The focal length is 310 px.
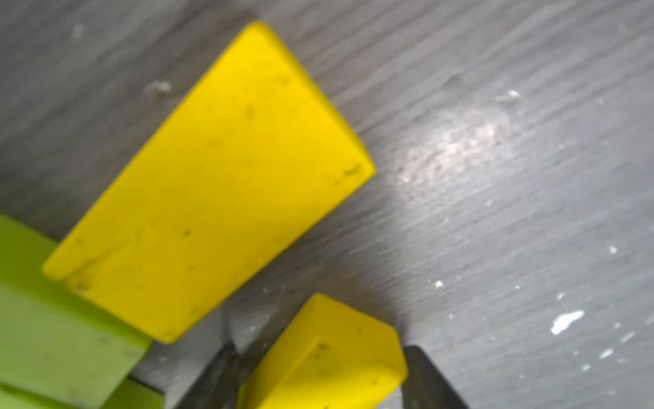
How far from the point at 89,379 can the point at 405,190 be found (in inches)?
3.31

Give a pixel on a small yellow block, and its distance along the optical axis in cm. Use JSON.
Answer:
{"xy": [319, 385], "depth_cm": 7.8}

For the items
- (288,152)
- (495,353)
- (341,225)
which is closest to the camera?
(288,152)

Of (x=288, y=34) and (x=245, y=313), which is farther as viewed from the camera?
(x=245, y=313)

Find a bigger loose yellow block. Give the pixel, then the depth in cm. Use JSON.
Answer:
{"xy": [214, 186], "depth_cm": 5.0}

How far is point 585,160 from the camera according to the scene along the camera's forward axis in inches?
2.88

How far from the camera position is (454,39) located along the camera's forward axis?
5.7cm

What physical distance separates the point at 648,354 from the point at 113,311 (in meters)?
0.17

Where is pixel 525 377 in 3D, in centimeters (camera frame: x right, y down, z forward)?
(7.0, 5.7, 11.3)

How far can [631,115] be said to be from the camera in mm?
69

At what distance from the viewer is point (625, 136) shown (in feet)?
0.23

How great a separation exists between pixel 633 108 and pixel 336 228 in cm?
6.9

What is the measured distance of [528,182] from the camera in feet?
0.24

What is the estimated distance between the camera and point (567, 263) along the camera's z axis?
88 millimetres

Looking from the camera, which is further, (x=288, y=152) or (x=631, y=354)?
(x=631, y=354)

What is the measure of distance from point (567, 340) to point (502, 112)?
84 millimetres

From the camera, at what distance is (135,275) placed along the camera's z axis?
5.6 cm

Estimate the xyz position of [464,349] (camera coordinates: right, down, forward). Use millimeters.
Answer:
(44, 43, 102)

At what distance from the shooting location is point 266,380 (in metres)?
0.08
